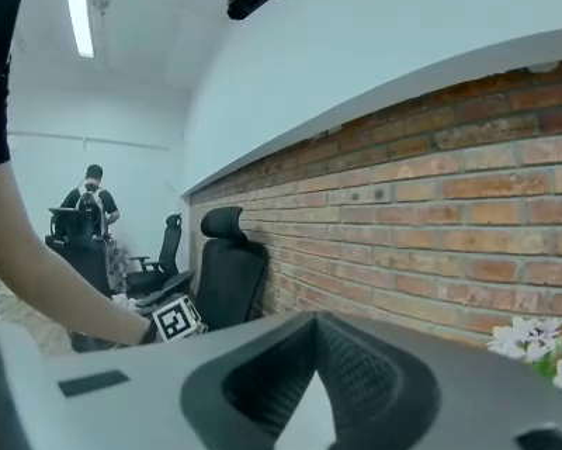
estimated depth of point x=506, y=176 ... 0.277 m
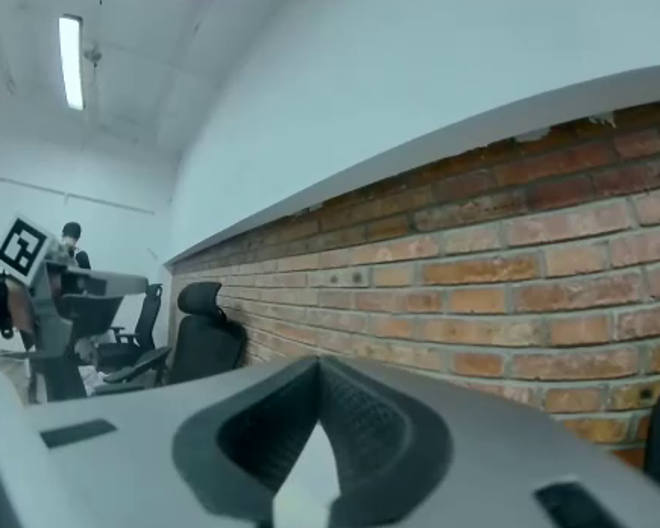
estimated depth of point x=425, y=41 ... 0.344 m
